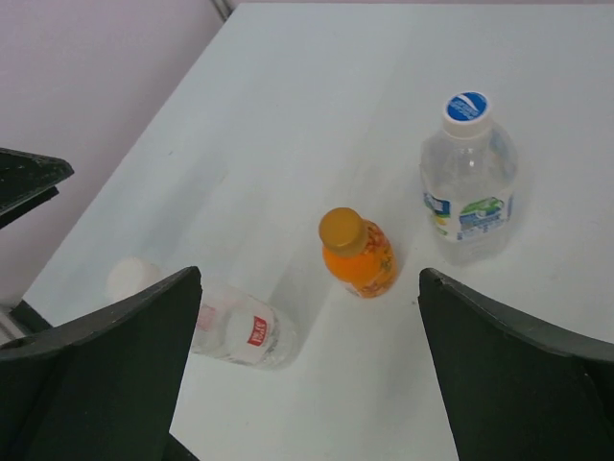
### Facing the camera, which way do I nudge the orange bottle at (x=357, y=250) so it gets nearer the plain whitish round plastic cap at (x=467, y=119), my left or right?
left

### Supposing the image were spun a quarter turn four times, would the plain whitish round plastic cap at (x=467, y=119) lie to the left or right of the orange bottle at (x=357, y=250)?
right

